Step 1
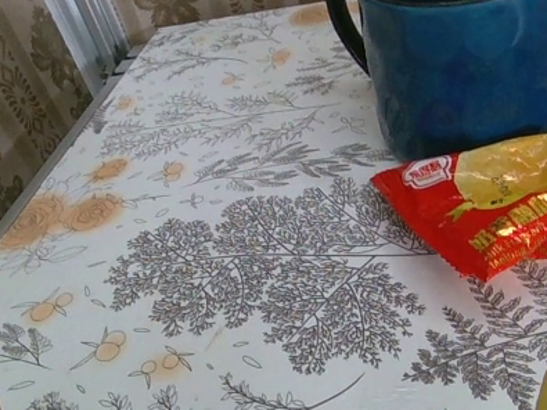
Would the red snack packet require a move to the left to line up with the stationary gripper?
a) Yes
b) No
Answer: a
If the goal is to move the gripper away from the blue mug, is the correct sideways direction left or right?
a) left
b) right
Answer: a
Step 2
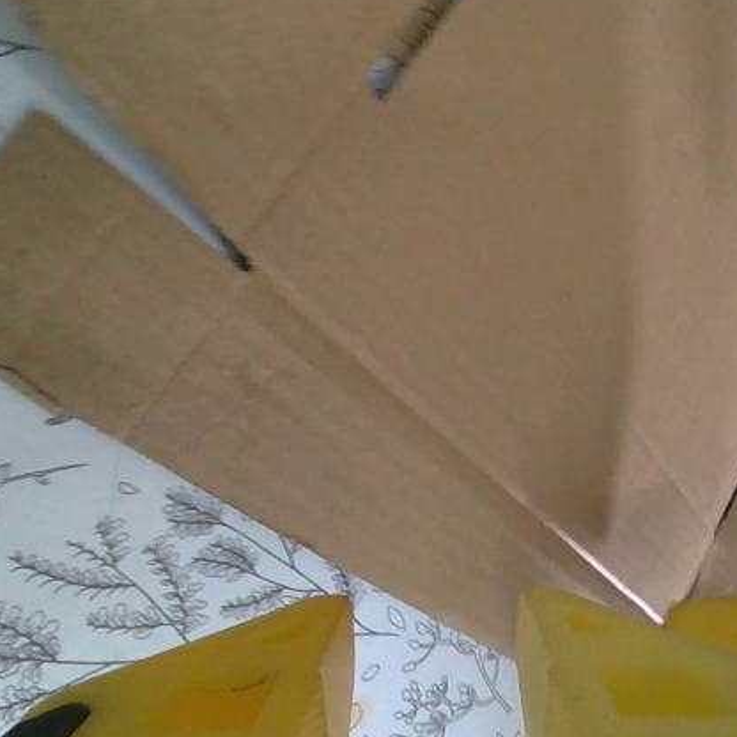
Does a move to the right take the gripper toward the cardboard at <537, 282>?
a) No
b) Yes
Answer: b
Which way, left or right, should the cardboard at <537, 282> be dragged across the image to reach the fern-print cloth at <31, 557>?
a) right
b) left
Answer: b
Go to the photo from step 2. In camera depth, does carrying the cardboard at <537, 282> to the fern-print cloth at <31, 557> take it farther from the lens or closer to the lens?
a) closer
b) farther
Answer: a
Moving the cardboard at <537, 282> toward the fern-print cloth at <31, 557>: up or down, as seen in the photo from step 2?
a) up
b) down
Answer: b
